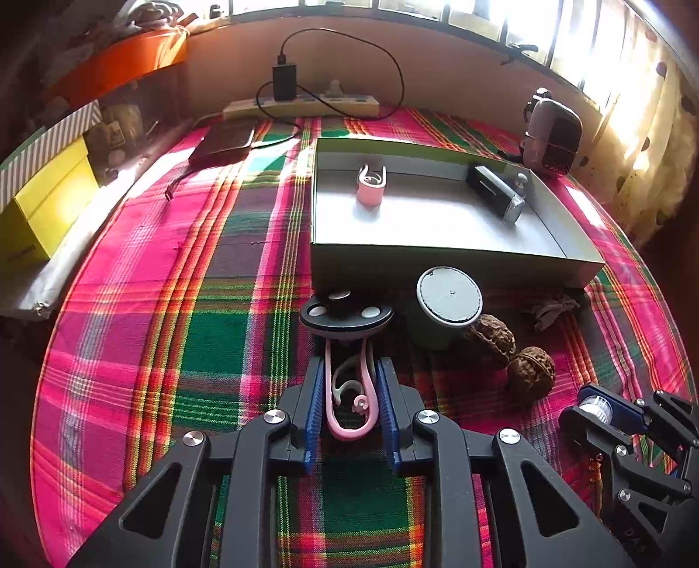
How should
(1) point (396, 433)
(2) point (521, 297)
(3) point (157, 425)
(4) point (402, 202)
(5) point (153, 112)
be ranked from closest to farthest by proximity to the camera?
(1) point (396, 433), (3) point (157, 425), (2) point (521, 297), (4) point (402, 202), (5) point (153, 112)

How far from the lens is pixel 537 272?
15.6cm

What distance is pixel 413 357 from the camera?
0.445 ft

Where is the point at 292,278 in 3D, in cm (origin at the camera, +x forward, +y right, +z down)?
(16.0, -3.4, -1.1)

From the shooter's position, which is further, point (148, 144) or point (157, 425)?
point (148, 144)

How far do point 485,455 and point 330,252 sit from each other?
109mm

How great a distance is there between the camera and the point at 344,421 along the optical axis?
114 mm

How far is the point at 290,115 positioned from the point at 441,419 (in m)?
0.443

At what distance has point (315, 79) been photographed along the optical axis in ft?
1.294

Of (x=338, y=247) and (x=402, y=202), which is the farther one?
(x=402, y=202)

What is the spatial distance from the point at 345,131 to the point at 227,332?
29.6cm

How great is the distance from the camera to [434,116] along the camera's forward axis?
1.414 feet

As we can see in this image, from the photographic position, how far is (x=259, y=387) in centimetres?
12.0

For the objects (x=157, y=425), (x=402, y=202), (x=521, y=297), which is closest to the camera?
(x=157, y=425)

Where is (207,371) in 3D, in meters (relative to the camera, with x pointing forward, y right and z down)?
(0.122, -0.073, 0.038)

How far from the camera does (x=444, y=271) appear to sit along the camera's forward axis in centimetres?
12.8

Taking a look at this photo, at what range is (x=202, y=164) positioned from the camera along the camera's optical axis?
0.241 m

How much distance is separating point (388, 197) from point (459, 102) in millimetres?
450

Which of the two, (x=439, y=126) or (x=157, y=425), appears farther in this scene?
(x=439, y=126)

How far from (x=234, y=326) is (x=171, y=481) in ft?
0.316

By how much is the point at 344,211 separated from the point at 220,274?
102mm

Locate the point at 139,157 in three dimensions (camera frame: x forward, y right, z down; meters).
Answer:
(0.287, -0.335, -0.223)

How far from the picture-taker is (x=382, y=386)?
0.099 metres
